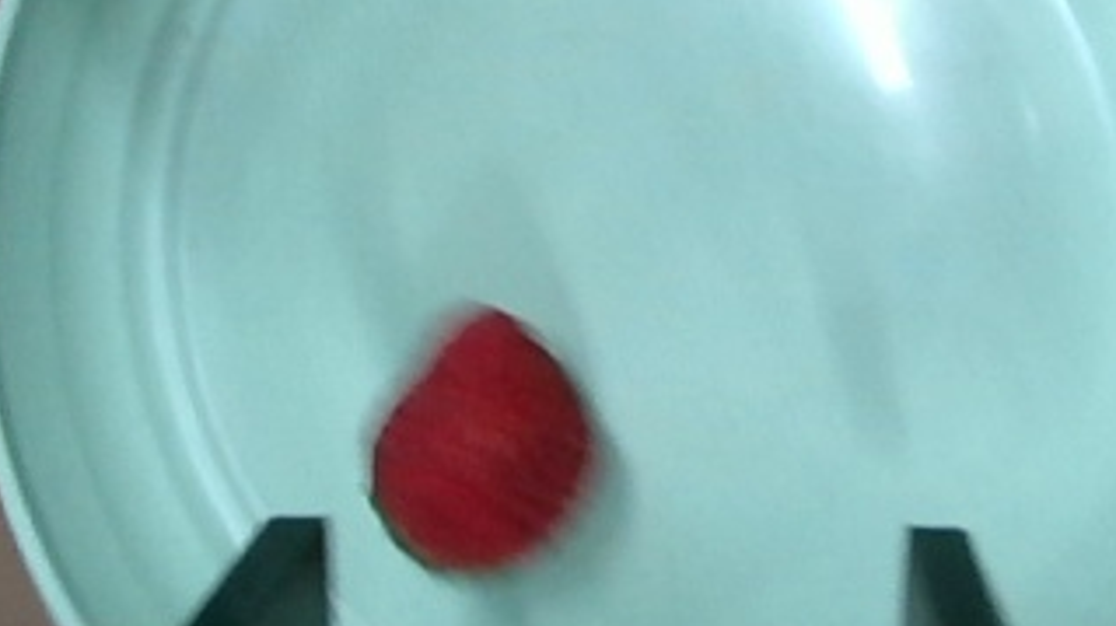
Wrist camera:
| grip width for the strawberry seen at 484,452 | 29 mm |
| the strawberry seen at 484,452 distance from viewpoint | 187 mm |
